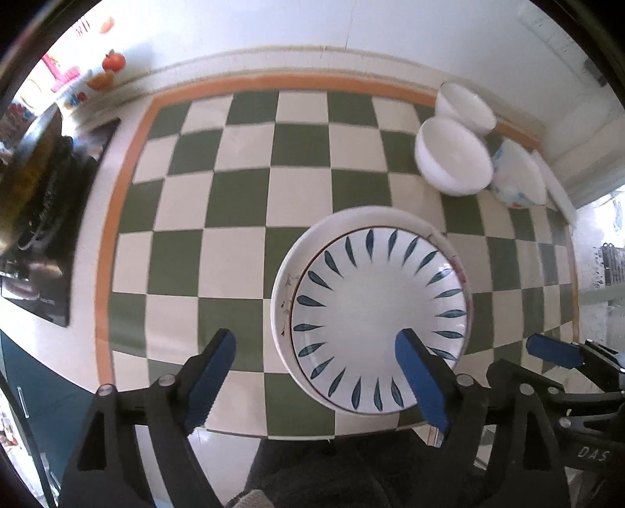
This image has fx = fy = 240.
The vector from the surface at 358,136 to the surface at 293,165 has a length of 103 mm.
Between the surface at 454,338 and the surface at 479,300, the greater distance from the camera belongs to the surface at 479,300.
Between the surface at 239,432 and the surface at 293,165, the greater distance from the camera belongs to the surface at 293,165.
